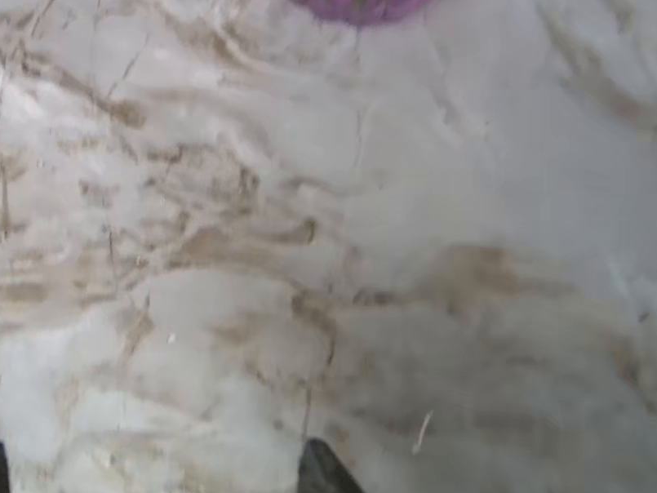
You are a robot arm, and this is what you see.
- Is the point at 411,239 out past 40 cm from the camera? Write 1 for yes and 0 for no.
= 0
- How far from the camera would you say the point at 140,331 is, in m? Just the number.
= 0.243
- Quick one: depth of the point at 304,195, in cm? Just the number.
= 27.8
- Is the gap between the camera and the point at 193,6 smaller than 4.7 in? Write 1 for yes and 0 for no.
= 0
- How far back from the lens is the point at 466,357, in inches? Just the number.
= 11.0
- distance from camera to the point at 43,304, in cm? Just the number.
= 23.3
